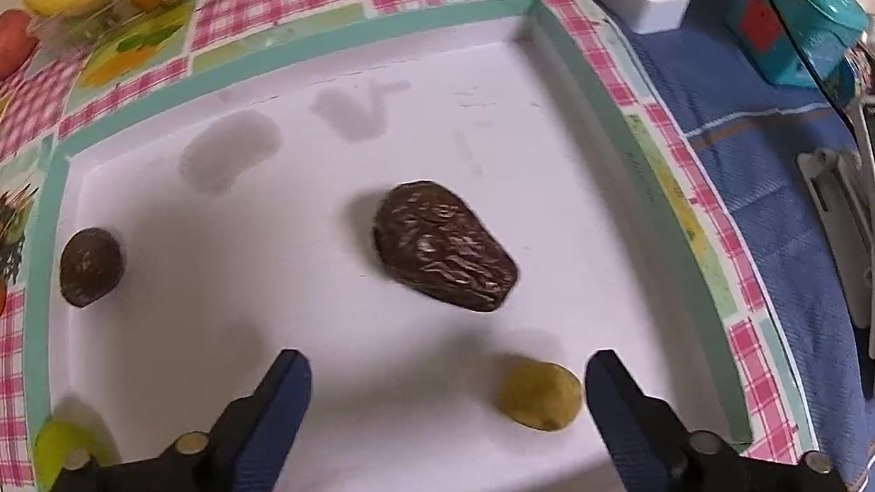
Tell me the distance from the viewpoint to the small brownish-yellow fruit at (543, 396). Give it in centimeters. Its depth is about 13.3 cm.
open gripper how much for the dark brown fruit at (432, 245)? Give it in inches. I'd say 1.3 in.
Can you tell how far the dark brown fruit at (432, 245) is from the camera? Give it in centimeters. I'd estimate 14.2 cm.
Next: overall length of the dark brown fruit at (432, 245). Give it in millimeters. It's 54 mm long.
